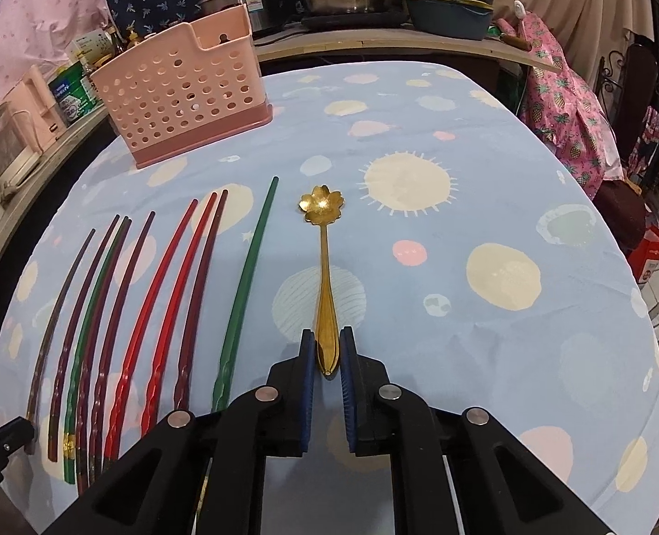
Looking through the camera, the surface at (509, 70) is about 0.511m away.
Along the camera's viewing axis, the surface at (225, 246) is 0.179m out.
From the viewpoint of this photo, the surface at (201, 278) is 0.163m away.
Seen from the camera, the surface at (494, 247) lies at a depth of 0.149m.
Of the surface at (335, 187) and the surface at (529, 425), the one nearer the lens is the surface at (529, 425).
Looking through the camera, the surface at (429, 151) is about 0.209m away.
